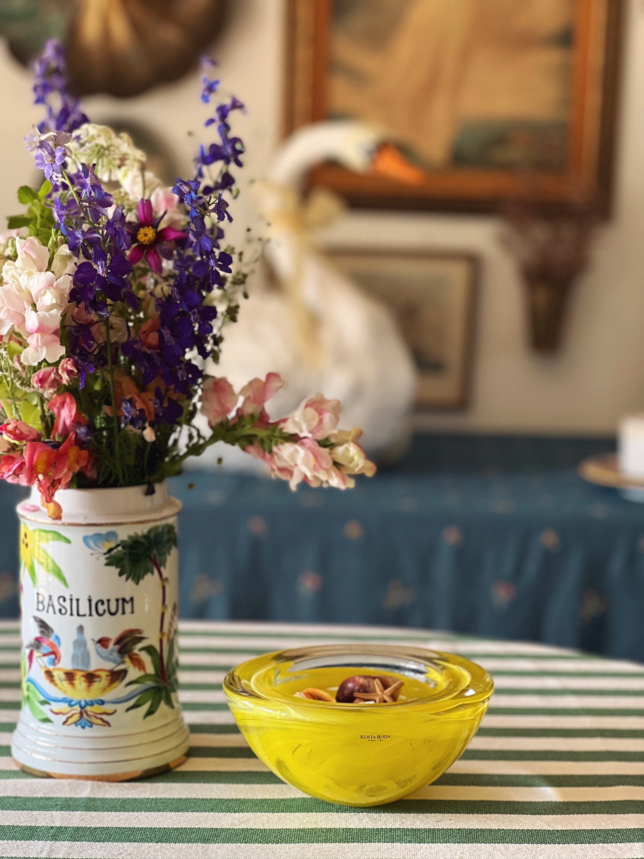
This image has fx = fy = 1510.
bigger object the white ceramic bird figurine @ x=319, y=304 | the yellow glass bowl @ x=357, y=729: white ceramic bird figurine
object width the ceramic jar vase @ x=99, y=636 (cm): 10.7
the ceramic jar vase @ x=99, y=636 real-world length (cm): 20.0
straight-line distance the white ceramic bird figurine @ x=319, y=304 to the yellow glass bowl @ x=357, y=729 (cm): 144.1
